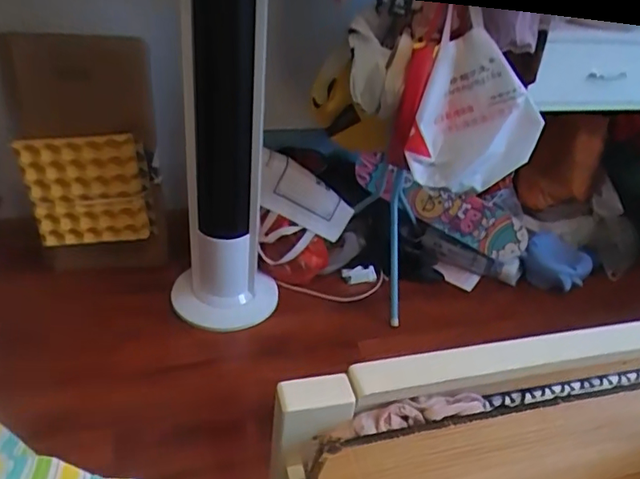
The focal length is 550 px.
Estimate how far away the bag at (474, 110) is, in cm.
121.8
